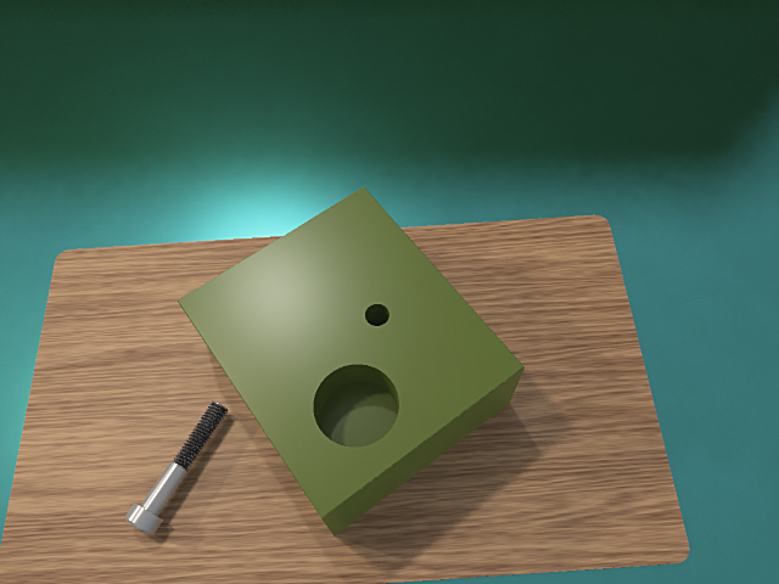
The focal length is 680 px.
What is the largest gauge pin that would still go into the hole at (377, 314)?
1.4 centimetres
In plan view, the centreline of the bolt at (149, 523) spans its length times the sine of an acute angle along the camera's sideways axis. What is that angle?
32°
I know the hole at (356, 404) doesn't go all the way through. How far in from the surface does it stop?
2.7 centimetres
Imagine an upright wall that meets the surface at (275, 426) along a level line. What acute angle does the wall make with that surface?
90°
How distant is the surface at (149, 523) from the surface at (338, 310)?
15.5 centimetres
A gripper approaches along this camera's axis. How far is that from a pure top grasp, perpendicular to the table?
27°
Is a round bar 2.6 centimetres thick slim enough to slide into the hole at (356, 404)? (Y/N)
Y
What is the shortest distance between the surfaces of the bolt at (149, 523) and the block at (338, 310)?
1.1 centimetres
